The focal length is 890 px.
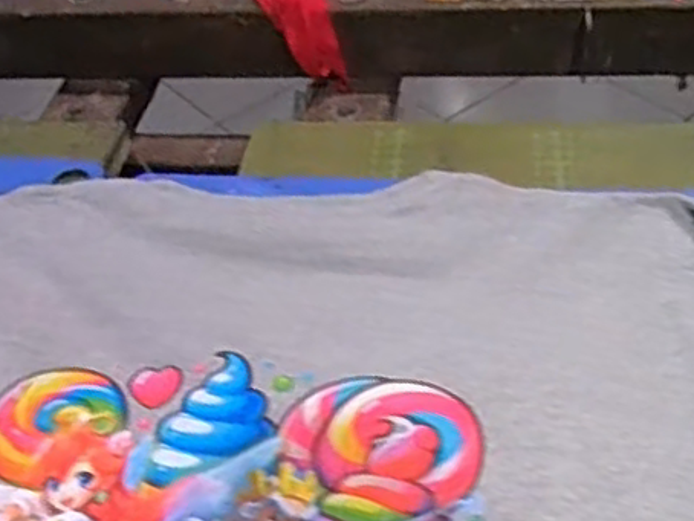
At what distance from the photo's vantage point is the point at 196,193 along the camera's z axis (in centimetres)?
52.5

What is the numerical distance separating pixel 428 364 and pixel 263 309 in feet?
0.299

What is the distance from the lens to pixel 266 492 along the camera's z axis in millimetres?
389

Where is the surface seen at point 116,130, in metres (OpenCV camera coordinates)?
(-0.154, -0.087, 0.601)

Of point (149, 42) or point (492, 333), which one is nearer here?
point (492, 333)

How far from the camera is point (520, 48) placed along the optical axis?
2.023 feet

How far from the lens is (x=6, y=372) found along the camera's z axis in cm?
45.1

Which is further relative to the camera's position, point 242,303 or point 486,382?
point 242,303

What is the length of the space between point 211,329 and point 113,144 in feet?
0.635

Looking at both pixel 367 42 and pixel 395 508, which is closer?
pixel 395 508

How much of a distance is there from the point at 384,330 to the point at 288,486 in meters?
0.096

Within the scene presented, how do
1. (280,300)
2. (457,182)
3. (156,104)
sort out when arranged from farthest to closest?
(156,104) → (457,182) → (280,300)

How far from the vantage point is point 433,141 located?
1.838 ft

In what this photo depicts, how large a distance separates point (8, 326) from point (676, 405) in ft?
1.081

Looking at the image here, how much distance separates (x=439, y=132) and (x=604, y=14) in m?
0.140

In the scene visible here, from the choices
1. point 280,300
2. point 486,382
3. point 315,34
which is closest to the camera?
point 486,382

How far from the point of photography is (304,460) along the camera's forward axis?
0.396 meters

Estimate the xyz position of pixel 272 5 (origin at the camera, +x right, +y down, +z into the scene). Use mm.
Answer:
(-52, -178, 614)

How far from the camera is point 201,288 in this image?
0.473 metres

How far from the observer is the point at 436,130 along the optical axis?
56.9 cm

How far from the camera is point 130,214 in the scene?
51.1 cm

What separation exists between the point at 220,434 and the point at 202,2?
13.92 inches

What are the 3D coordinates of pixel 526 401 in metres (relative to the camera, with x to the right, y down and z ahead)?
(0.082, 0.064, 0.404)
